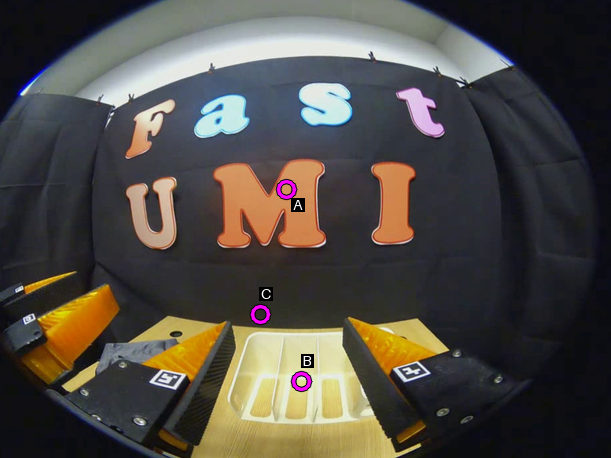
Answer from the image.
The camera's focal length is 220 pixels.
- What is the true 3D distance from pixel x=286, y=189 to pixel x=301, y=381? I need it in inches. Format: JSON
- {"answer_in": 24.2}
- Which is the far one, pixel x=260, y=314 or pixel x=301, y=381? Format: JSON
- {"answer": "pixel x=260, y=314"}
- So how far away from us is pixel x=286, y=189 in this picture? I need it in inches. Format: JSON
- {"answer_in": 24.5}
